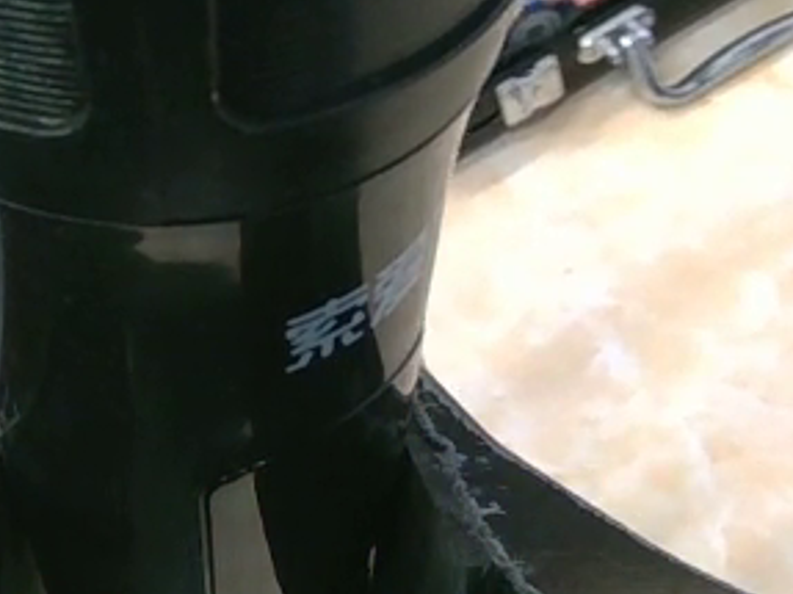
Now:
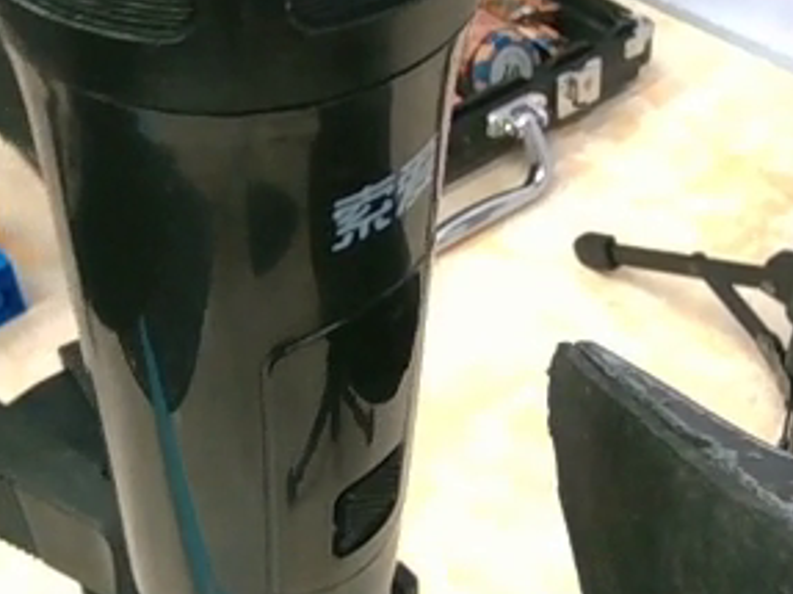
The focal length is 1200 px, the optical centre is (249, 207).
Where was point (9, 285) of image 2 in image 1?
hidden
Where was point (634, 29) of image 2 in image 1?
out of view
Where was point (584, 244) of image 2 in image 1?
out of view
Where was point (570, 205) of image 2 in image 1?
out of view
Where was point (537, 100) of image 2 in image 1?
out of view
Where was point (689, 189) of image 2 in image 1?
out of view
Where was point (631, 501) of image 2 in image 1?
on the gripper
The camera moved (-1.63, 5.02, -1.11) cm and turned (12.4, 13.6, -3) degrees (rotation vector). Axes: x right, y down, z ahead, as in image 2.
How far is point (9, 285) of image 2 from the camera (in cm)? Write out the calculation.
In image 1: hidden, so can't triangulate
Estimated depth ≈ 54.7 cm
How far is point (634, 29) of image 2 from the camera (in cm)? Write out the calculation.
In image 1: out of view, so can't triangulate
Estimated depth ≈ 61.0 cm
